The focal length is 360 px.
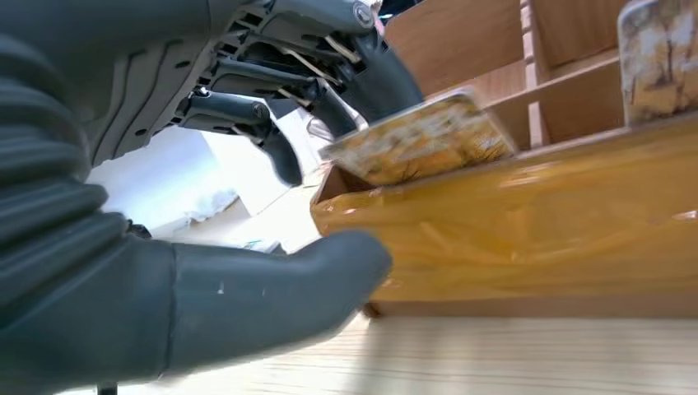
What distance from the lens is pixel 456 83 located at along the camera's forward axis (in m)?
0.231

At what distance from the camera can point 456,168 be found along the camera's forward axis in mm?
117

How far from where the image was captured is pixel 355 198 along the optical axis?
14.0cm
